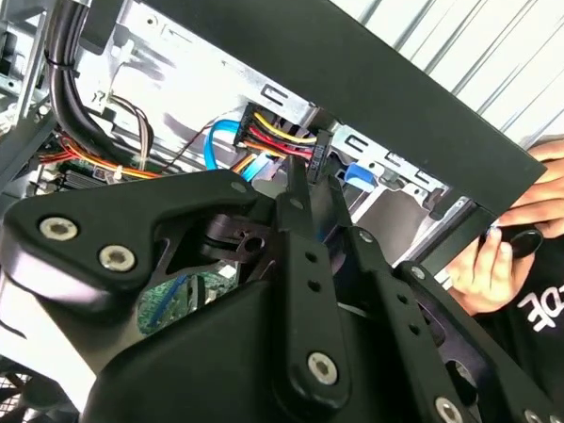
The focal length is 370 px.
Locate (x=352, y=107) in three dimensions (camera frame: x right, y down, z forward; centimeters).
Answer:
(3.1, -4.6, 16.4)

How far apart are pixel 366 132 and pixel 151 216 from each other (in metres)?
0.118

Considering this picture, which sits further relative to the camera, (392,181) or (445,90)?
(392,181)

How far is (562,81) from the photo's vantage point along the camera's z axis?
1.189 ft

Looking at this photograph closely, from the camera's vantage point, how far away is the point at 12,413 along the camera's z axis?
1.132 feet

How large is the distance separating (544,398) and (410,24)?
1.019 feet

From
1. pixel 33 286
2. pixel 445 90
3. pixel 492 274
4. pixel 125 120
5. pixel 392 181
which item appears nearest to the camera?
pixel 33 286

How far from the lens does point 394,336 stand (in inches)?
3.20

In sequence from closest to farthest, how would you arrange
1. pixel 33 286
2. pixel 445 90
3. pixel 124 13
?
1. pixel 33 286
2. pixel 124 13
3. pixel 445 90

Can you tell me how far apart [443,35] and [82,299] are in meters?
0.357

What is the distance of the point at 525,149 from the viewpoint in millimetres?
408

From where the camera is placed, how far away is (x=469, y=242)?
0.734 ft

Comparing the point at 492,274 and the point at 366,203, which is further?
the point at 492,274

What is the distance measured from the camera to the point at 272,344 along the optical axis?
0.072 m

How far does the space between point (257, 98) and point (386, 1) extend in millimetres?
213

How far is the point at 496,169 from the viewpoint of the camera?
0.639 ft

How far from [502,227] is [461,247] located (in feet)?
0.843

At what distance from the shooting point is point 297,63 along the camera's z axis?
150 mm

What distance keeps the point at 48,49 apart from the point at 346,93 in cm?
13.4

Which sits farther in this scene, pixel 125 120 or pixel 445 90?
pixel 125 120

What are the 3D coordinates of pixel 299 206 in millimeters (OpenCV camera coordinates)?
(6, -2, 121)

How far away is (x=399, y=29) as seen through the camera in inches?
12.50

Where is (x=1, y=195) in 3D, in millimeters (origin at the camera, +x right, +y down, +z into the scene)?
(-258, -15, 339)
